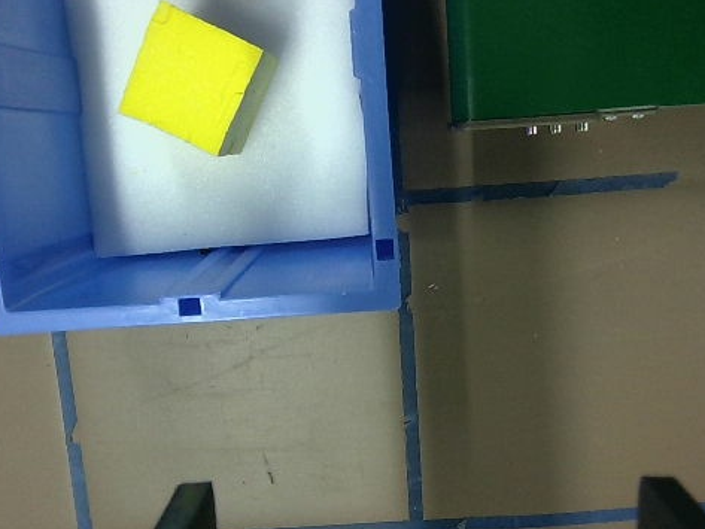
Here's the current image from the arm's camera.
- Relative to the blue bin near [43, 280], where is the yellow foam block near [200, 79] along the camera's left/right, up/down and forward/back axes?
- Right 8.5 cm, then up 10.4 cm, then back 1.0 cm.
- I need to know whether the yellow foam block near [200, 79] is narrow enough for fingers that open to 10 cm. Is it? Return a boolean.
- True
